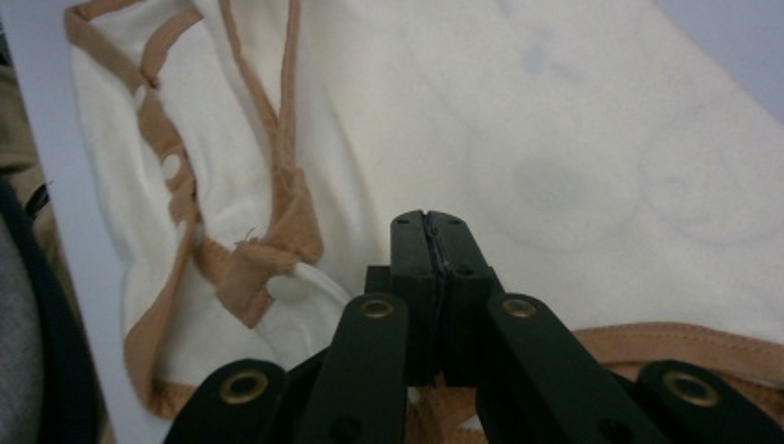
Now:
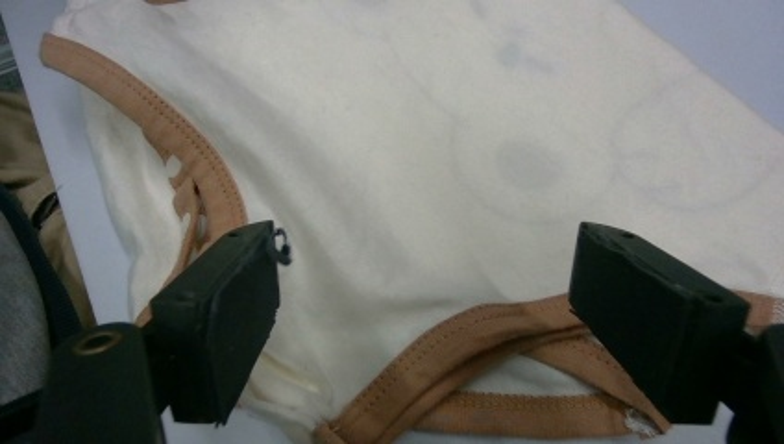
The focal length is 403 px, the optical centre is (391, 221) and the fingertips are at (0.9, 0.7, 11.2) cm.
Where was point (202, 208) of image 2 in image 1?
[198, 215]
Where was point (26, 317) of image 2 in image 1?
[17, 315]
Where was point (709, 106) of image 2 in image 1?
[747, 129]
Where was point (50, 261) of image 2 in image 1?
[45, 254]
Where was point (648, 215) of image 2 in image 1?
[672, 249]
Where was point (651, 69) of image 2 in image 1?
[688, 84]
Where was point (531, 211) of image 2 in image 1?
[548, 238]
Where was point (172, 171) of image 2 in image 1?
[170, 172]
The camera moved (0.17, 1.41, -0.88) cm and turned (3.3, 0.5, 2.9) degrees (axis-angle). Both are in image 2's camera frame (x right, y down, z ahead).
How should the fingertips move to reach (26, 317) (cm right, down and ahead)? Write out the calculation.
In image 1: (17, 315)
Lens distortion: small
Without the rotation = (17, 315) rotated by (-3.3, -0.5, -2.9) degrees = (10, 360)
Shift in y = 360 − 317 = 43 px
Pixels from centre = 360 − 221 = 139 px
Depth = (focal length × move down − pixels from centre × move ahead) ÷ shift = (403 × 1.41 − 139 × (-0.88)) ÷ 43 = (568.23 − (-122.32)) ÷ 43 = 690.55 ÷ 43 = 16.1 cm
Right of the camera = (x − centre x) × depth ÷ focal length = (26 − 391) × 16.1 ÷ 403 = -14.6 cm
Down from the camera = (y − centre y) × depth ÷ focal length = (317 − 221) × 16.1 ÷ 403 = 3.8 cm
From the fingertips = (right, down, depth) − fingertips = (-14.6, 3.8, 16.1) − (0.9, 0.7, 11.2) = (-15.5, 3.1, 4.9) cm
Would the fingertips close on that exact spot? no
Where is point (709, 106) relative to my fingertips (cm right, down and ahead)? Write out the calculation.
In image 1: (747, 129)
Lens distortion: small
Without the rotation = (747, 129) rotated by (-3.3, -0.5, -2.9) degrees = (732, 136)
Shift in y = 136 − 106 = 30 px
Pixels from centre = 136 − 221 = -85 px
Depth = (focal length × move down − pixels from centre × move ahead) ÷ shift = (403 × 1.41 − (-85) × (-0.88)) ÷ 30 = (568.23 − 74.8) ÷ 30 = 493.43 ÷ 30 = 16.4 cm
Right of the camera ≈ 13.1 cm
Down from the camera ≈ -4.7 cm
From the fingertips = (right, down, depth) − fingertips = (13.1, -4.7, 16.4) − (0.9, 0.7, 11.2) = (12.2, -5.4, 5.2) cm
Would the fingertips close on that exact spot? no
